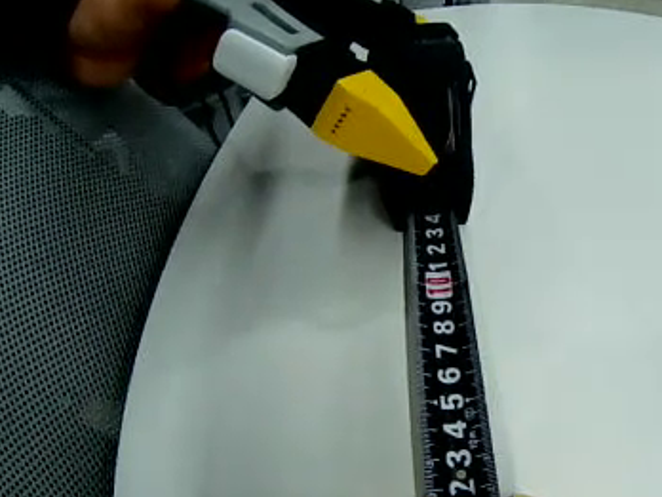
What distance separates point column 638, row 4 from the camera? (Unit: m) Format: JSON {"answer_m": 2.154}
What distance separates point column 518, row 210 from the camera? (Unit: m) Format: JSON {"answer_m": 0.186}
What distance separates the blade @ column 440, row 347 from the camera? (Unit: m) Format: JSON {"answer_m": 0.135}
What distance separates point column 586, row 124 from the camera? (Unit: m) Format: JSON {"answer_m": 0.221}
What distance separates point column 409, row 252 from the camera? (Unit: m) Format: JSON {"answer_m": 0.173}
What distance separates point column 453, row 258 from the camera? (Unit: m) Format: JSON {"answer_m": 0.162}
